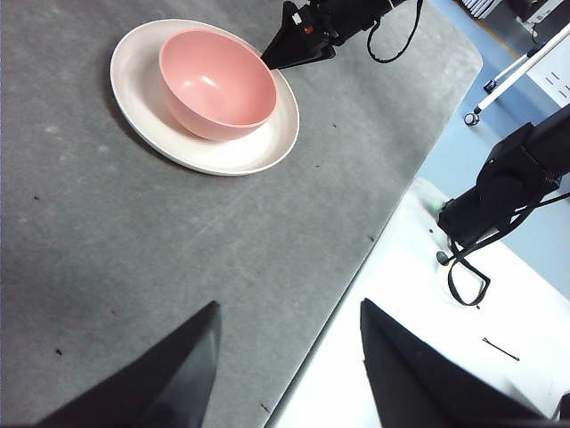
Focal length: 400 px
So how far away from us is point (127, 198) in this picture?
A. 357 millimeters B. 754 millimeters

A.

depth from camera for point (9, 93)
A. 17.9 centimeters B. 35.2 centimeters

B.

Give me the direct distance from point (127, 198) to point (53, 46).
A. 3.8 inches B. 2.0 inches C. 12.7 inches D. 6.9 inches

D.

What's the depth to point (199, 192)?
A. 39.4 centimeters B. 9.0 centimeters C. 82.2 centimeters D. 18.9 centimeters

A.

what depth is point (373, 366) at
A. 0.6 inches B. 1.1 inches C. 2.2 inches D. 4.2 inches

D.

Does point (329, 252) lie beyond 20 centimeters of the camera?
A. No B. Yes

B.

